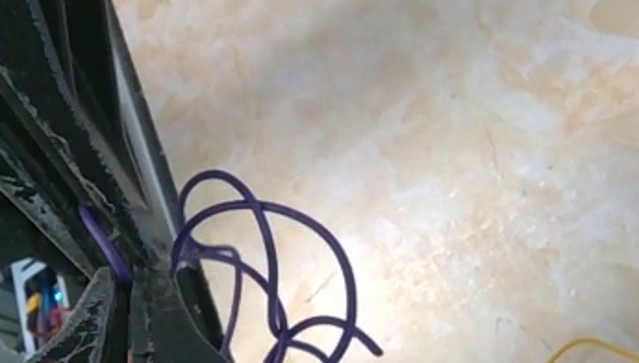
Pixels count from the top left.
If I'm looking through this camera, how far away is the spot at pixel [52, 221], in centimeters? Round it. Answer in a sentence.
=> The distance from the camera to the spot at pixel [52, 221] is 14 cm.
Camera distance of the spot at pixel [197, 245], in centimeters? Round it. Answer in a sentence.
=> Relative to the camera, the spot at pixel [197, 245] sits at a depth of 45 cm.
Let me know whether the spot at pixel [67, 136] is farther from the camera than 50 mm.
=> yep
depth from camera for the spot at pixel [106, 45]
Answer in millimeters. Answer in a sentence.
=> Relative to the camera, the spot at pixel [106, 45] sits at a depth of 164 mm.
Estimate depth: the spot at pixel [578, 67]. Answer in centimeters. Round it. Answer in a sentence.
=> From the viewpoint of this photo, the spot at pixel [578, 67] is 39 cm away.
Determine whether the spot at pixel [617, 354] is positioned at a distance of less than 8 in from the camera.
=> nope
